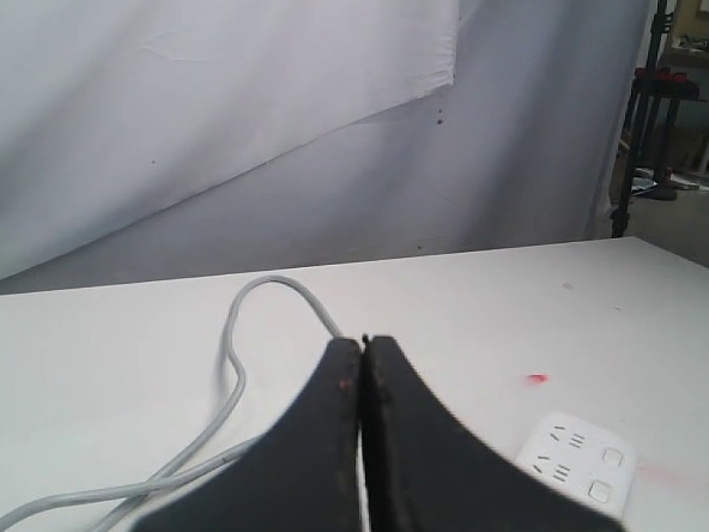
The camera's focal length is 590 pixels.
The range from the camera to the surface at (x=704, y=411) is 0.544 m.
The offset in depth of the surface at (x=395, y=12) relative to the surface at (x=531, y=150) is -0.233 m.
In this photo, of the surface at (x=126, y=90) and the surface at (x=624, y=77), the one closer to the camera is the surface at (x=126, y=90).
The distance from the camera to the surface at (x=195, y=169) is 0.901 m.
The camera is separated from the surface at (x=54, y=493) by 0.385 m.
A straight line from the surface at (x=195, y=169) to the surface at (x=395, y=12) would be 0.411 m long.
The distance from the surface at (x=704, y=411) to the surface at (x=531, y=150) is 0.739 m.
